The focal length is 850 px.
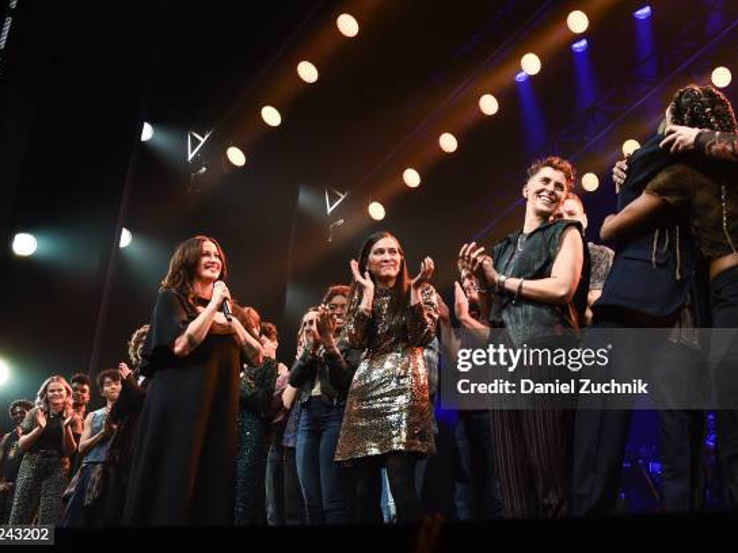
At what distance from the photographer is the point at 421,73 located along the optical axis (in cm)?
728

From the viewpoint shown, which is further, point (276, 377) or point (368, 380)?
point (276, 377)

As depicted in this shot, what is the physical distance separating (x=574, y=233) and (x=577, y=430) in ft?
2.47

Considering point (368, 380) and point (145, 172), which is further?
point (145, 172)

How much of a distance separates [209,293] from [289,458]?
150 cm

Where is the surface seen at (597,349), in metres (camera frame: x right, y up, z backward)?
(0.77, -0.24, -2.86)

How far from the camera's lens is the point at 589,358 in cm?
290

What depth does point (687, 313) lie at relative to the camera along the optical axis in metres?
2.75

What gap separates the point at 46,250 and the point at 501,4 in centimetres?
418

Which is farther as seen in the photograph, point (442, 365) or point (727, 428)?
point (442, 365)

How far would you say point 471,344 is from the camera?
334cm

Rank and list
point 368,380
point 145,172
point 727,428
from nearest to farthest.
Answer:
point 727,428 → point 368,380 → point 145,172

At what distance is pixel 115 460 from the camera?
492 cm

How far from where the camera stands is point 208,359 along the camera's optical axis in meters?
3.77

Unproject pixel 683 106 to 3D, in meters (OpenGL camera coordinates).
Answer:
(1.10, 0.60, -2.98)

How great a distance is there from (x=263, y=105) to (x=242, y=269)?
1460mm

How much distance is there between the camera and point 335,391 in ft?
14.6

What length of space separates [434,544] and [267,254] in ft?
20.1

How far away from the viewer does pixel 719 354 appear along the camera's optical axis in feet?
8.57

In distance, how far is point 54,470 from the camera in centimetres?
579

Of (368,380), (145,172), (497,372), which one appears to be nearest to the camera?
(497,372)

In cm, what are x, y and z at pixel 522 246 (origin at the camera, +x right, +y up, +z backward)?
(59, 12, -327)

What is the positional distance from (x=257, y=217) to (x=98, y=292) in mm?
2989
